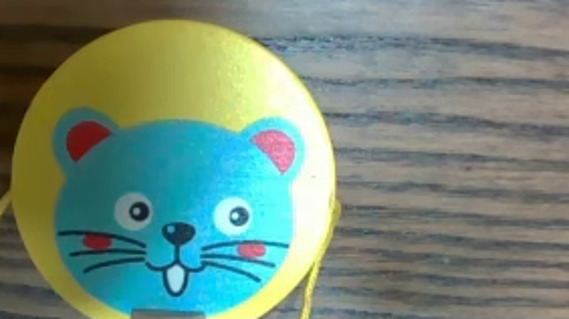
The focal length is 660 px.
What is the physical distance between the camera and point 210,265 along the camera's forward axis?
101 mm

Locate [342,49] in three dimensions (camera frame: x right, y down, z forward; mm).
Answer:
(9, -17, 109)

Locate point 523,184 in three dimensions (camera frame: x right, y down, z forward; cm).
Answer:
(4.0, 0.5, 12.0)

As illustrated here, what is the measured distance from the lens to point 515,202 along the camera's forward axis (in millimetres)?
120

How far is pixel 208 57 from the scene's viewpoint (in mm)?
96

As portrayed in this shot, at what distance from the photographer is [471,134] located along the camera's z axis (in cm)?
11.6

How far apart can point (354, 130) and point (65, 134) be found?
0.05 meters

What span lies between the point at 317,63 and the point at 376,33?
0.033ft

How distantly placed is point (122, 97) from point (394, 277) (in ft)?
0.19

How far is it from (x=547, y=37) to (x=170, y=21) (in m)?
0.06

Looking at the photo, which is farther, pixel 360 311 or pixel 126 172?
pixel 360 311

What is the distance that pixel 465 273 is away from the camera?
12.1cm

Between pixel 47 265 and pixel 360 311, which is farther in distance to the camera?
pixel 360 311

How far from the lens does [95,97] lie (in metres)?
0.10

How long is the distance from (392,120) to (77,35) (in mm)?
52

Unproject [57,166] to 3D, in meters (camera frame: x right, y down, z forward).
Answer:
(-0.034, 0.001, 0.095)

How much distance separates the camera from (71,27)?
0.10 metres

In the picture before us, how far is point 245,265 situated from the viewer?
102 mm

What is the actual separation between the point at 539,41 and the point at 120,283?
0.08 metres

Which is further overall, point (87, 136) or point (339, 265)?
point (339, 265)

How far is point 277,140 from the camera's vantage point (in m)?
0.10
